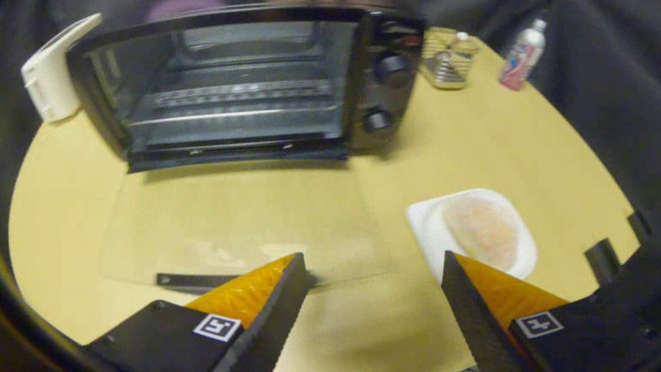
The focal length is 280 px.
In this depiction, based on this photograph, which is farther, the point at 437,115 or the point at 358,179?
the point at 437,115

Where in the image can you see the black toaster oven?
(248, 81)

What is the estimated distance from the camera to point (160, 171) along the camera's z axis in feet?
1.033

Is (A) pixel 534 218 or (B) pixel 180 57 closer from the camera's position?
(A) pixel 534 218

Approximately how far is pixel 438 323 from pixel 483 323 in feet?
0.576

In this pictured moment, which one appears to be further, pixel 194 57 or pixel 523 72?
pixel 523 72

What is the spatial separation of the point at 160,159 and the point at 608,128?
3.500 feet

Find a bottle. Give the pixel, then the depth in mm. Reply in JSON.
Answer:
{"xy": [522, 55], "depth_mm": 384}

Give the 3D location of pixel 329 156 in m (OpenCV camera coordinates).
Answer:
(-0.002, -0.037, 0.310)

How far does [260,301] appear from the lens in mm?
105

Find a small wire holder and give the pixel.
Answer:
(449,59)

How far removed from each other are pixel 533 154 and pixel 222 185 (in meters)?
0.440

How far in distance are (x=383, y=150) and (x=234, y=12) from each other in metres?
0.251

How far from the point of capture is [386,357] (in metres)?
0.203

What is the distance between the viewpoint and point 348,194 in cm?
30.3

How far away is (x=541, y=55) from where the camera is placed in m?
0.640

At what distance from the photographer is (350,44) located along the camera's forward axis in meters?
0.205

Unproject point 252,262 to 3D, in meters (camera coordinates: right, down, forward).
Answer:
(-0.078, 0.086, 0.258)

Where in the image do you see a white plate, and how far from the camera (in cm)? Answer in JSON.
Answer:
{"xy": [426, 221], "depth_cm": 28.0}

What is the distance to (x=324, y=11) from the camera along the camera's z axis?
0.576 feet

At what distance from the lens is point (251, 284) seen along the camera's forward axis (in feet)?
0.389

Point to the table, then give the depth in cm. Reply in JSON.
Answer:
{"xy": [553, 157], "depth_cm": 33.7}
